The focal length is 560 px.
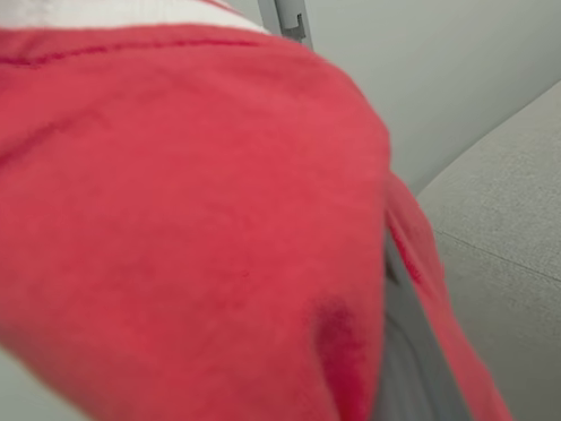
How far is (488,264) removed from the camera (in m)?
0.505

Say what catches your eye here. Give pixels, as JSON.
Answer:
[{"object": "clothing", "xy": [119, 224]}]

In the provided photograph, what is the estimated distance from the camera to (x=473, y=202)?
0.555 metres

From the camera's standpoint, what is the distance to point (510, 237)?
50.1 cm

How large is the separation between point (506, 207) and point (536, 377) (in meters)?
0.158

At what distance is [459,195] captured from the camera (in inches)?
22.66

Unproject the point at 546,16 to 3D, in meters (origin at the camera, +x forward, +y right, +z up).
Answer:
(1.143, 0.595, 0.432)

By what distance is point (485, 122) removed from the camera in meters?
1.114

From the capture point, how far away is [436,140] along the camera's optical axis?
1.026 meters

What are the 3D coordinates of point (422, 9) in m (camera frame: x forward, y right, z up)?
(0.894, 0.242, 0.342)

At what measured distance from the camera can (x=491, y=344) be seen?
20.13 inches

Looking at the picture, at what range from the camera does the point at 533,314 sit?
46.7 centimetres
